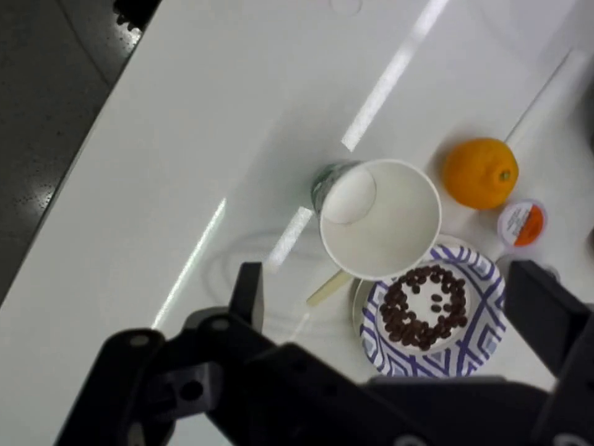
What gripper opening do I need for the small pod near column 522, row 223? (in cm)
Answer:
5 centimetres
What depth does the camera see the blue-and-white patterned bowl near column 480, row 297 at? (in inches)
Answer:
18 inches
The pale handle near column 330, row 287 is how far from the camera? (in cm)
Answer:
45 centimetres
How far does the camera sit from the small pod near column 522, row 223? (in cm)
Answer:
41 centimetres
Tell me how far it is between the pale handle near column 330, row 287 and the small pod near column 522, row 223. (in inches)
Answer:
7 inches
